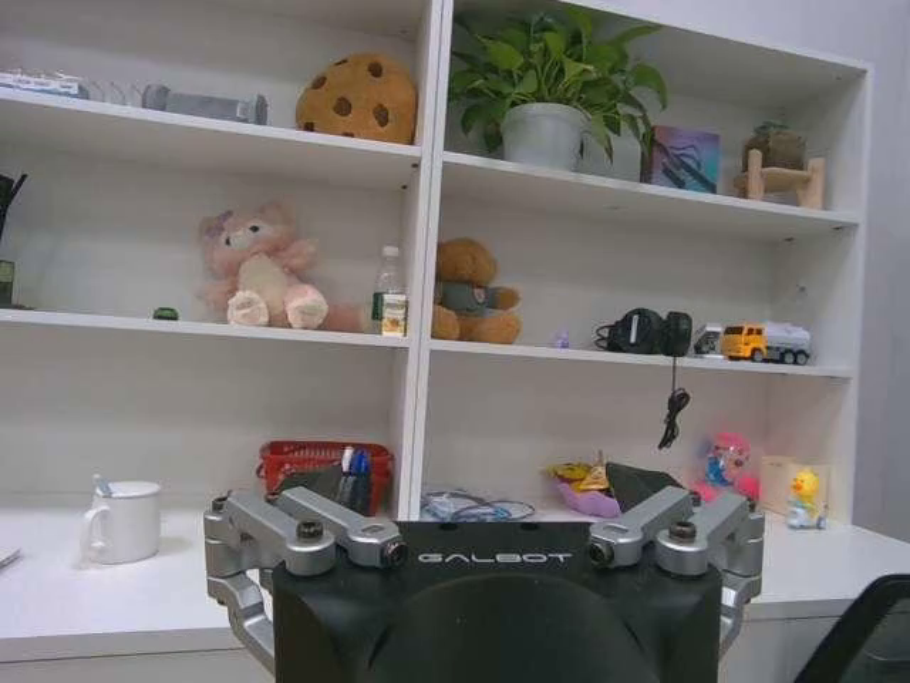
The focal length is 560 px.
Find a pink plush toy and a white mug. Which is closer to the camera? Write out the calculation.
Pink plush toy: at (258, 256), depth ≈ 107.1 cm
White mug: at (121, 525), depth ≈ 76.5 cm
Compare the depths: 76.5 < 107.1
Answer: white mug
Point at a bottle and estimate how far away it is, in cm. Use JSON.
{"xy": [390, 299], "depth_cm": 104.3}
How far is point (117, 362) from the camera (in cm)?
110.4
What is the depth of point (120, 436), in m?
1.106
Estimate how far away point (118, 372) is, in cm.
110.5
